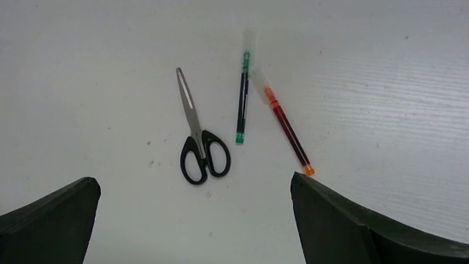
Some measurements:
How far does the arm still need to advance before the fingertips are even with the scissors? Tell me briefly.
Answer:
Estimated 18.6 centimeters.
